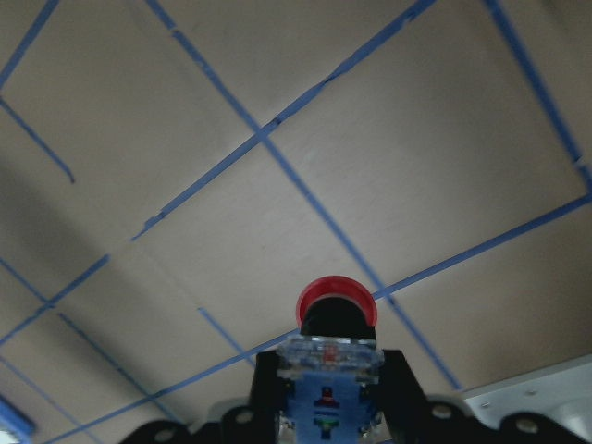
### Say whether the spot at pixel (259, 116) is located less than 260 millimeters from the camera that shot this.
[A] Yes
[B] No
B

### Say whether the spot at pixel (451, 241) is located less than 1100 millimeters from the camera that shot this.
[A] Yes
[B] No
A

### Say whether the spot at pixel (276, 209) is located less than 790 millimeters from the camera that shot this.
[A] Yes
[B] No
A

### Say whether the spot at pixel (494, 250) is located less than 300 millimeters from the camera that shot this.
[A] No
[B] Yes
A

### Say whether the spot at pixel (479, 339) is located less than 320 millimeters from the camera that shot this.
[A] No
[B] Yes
A

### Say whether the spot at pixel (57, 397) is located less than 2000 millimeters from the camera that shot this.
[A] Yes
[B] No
A

